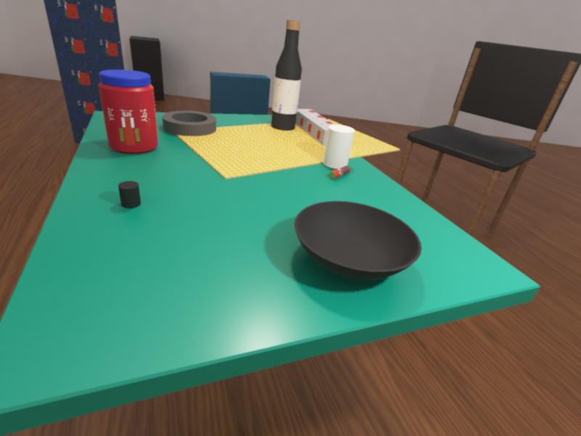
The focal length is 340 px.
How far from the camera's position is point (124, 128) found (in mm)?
563

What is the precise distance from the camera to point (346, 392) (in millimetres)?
897

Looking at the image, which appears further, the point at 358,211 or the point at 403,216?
the point at 403,216

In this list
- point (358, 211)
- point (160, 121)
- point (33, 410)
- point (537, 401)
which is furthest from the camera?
point (537, 401)

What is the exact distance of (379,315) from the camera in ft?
1.062

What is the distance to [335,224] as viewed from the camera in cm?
43.3

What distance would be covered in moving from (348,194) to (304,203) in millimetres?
87

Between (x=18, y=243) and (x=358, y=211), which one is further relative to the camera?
(x=18, y=243)

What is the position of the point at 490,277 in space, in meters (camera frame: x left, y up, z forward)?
(-0.237, -0.070, 0.397)

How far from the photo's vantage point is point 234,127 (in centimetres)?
79.0

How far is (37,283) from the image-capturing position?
12.21 inches

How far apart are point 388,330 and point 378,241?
12.2 centimetres

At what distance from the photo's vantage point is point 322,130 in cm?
74.2

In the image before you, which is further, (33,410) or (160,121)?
(160,121)

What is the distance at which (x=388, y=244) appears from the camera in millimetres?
409

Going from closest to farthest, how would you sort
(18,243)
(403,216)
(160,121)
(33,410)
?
(33,410) < (403,216) < (160,121) < (18,243)

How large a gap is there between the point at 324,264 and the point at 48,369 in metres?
0.237

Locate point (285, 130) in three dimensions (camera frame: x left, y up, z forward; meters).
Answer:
(0.013, 0.212, 0.814)

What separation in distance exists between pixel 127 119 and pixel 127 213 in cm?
21.2

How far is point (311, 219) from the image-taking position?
0.415 m

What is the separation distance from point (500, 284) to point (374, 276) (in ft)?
0.565

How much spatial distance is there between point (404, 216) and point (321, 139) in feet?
1.034

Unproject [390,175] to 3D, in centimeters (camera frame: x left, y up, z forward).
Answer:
(-68.5, 29.1, 230.3)
